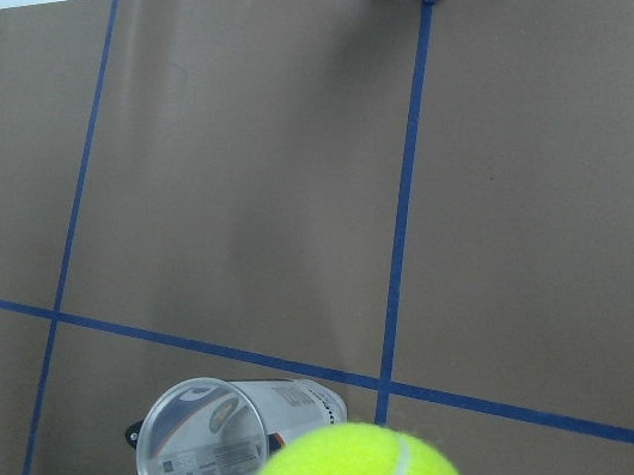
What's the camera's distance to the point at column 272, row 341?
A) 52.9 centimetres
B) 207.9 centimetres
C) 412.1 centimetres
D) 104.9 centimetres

A

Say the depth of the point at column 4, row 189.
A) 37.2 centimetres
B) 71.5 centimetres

B

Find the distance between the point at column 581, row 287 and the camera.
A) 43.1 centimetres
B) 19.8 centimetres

A

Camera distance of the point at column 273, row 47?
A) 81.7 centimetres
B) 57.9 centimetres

B

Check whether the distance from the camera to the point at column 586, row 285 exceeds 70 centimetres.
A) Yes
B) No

B

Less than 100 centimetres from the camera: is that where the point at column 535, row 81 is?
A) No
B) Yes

B

